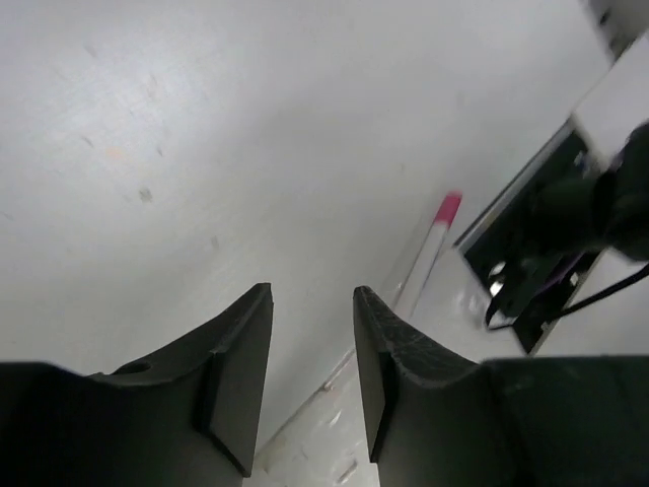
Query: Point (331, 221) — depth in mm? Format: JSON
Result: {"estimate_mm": 270}
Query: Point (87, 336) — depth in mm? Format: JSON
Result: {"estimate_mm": 206}
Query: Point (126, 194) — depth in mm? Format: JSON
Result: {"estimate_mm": 218}
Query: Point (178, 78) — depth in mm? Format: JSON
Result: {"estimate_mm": 233}
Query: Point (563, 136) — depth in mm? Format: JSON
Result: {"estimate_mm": 377}
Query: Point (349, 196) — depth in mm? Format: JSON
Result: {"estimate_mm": 277}
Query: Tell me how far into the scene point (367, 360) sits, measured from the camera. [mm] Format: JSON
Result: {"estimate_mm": 99}
